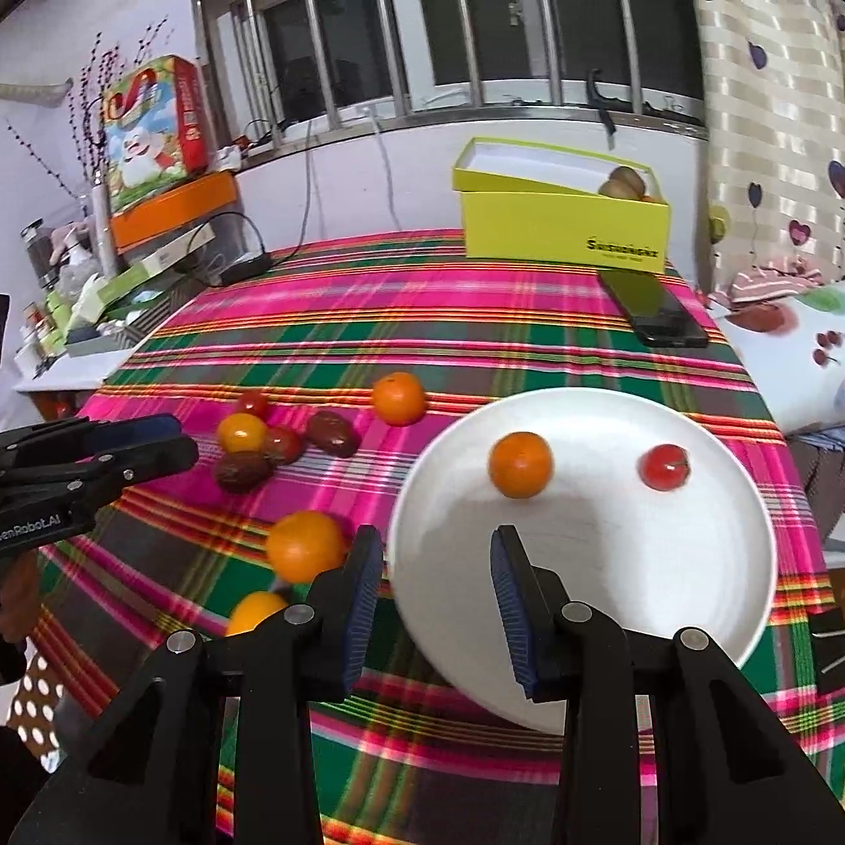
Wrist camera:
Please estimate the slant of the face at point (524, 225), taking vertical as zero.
about 3°
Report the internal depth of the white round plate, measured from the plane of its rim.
about 0.023 metres
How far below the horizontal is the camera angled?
about 41°
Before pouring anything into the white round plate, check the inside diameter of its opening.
about 0.182 metres
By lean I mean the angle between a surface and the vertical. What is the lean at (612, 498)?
about 89°
